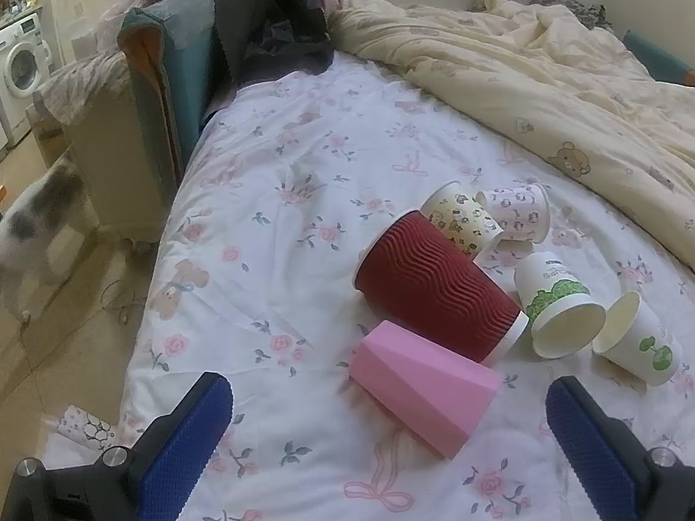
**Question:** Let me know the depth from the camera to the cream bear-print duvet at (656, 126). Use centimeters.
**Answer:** It's 62.8 cm away.

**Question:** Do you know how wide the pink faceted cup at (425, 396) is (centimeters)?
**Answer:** 5.9 cm or so.

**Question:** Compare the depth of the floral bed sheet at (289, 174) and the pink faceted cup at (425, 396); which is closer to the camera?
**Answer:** It's the pink faceted cup.

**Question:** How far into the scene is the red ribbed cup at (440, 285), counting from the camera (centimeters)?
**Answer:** The red ribbed cup at (440, 285) sits about 27.5 cm away.

